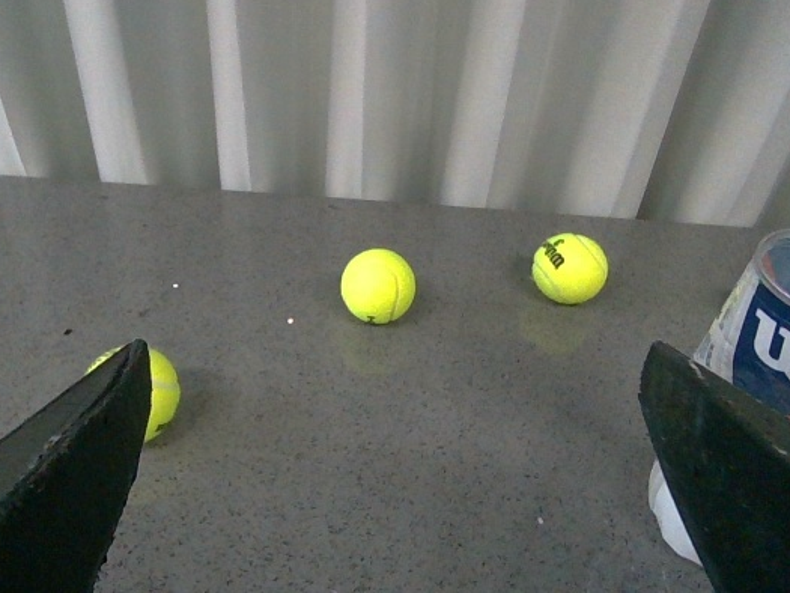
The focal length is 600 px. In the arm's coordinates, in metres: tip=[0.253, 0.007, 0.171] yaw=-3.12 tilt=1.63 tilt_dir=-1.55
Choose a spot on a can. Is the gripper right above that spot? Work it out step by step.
Can: pixel (774, 352)
Spot straight below the gripper: below the image
Offset right in the image ≈ 0.207 m
Offset up in the image ≈ 0.151 m
Image right, in the arm's axes = (cos(yaw), sin(yaw)) = (cos(-3.12), sin(-3.12)) = (-1.000, -0.022)
Image up, in the arm's axes = (-sin(yaw), cos(yaw)) = (0.022, -1.000)
Move = offset right · image right + offset up · image up = 0.207 · (-1.000, -0.022) + 0.151 · (0.022, -1.000) = (-0.204, -0.156) m
Goal = tip + move = (0.253, 0.007) + (-0.204, -0.156) = (0.049, -0.149) m
Distance to move = √((-0.204)² + (-0.156)²) = 0.257 m
Lined up (within 0.02 m)? 0.257 ≥ 0.02, so no
